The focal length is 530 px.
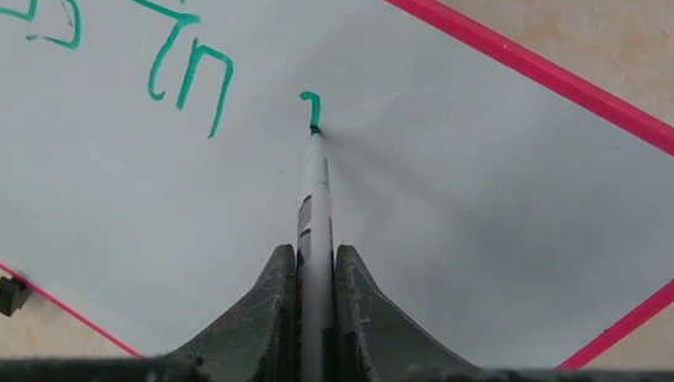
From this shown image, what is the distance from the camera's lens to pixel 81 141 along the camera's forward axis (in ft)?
0.847

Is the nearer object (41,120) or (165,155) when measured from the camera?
(165,155)

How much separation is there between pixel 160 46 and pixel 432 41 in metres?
0.108

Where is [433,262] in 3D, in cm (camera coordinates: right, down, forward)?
(3.8, 2.8, 21.1)

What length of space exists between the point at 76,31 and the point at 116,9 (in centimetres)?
2.7

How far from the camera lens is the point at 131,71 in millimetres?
219

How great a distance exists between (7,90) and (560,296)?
0.267m

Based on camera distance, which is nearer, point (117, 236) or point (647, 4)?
point (117, 236)

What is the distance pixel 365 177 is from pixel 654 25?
1.040ft

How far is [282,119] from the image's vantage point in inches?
7.96

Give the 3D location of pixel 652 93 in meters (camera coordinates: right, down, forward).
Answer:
(0.231, -0.071, 0.385)

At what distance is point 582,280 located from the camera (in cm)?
18.8

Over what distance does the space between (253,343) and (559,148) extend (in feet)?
0.411

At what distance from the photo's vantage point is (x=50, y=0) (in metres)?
0.214

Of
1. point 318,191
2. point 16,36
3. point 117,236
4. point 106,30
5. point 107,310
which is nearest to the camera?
point 318,191

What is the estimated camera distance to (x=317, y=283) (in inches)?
4.29

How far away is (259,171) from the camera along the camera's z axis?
0.222 meters

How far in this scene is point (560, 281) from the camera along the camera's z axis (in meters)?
0.192

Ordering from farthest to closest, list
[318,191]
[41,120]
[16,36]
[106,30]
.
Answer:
[41,120] → [16,36] → [106,30] → [318,191]

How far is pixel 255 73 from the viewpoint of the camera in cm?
19.5

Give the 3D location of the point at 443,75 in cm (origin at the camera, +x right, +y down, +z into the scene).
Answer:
(3.4, -3.7, 16.8)

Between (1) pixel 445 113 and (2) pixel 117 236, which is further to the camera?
(2) pixel 117 236

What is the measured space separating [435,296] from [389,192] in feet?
0.169
